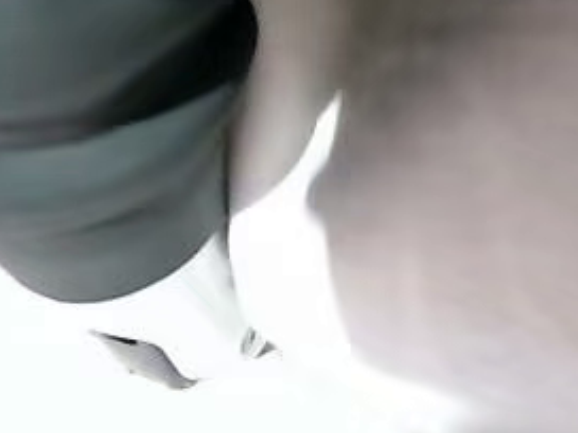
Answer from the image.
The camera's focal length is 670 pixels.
Prompt: Could you estimate how far the surface at (56, 128) is from the camera? [cm] Tell me briefly.
Response: Around 8.3 centimeters.

Prompt: If I'm looking through this camera, how far away is the surface at (566, 389)? [cm] Answer in a sentence.
Response: It's about 9.9 centimeters away.

Prompt: what is distance of the surface at (28, 132) to the camera
[cm] Tell me briefly.
Response: Estimated at 8.3 centimeters.

Prompt: Quick one: depth of the surface at (545, 215)? [cm] Tell me briefly.
Response: About 9.2 centimeters.

Prompt: Estimate the camera's range to the surface at (542, 291). [cm] Tell me briefly.
Response: 9.4 centimeters, roughly.

